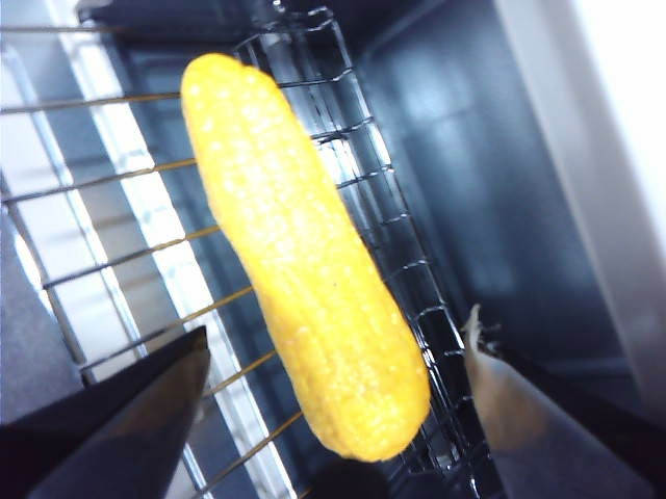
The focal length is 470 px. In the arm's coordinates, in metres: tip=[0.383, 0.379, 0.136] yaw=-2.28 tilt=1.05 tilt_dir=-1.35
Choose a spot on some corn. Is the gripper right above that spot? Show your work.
Corn: at (302, 269)
Going straight down, the gripper lands at: (340, 338)
Gap right in the picture ~ -0.012 m
Gap up in the picture ~ 0.019 m
Picture right, in the arm's axes = (cos(yaw), sin(yaw)) = (cos(-2.28), sin(-2.28)) = (-0.651, -0.759)
Picture up, in the arm's axes = (-sin(yaw), cos(yaw)) = (0.759, -0.651)
Move = gap right * picture right + gap up * picture up = -0.012 * (-0.651, -0.759) + 0.019 * (0.759, -0.651) = (0.022, -0.003) m
Goal = tip + move = (0.383, 0.379) + (0.022, -0.003) = (0.405, 0.376) m
Distance to move = sqrt(0.022**2 + (-0.003)**2) = 0.022 m
Lined up (within 0.02 m)? 0.022 >= 0.02, so no
